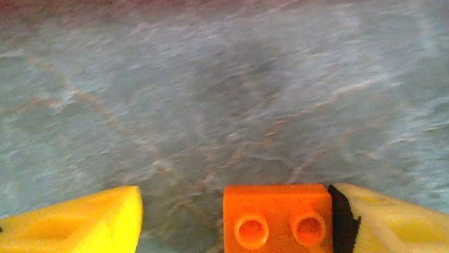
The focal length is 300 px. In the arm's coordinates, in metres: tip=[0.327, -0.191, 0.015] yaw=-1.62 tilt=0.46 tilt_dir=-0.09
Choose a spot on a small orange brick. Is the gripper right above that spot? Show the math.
Small orange brick: at (278, 225)
Going straight down, the gripper lands at: (229, 200)
Offset right in the picture ≈ 0.013 m
Offset up in the picture ≈ -0.003 m
Picture right, in the arm's axes = (cos(yaw), sin(yaw)) = (cos(-1.62), sin(-1.62)) = (-0.049, -0.999)
Picture up, in the arm's axes = (-sin(yaw), cos(yaw)) = (0.999, -0.049)
Move = offset right · picture right + offset up · picture up = 0.013 · (-0.049, -0.999) + (-0.003) · (0.999, -0.049) = (-0.004, -0.013) m
Target = tip + move = (0.327, -0.191) + (-0.004, -0.013) = (0.323, -0.204) m
Distance to move = √((-0.004)² + (-0.013)²) = 0.014 m
Lined up (within 0.02 m)? 0.014 < 0.02, so yes
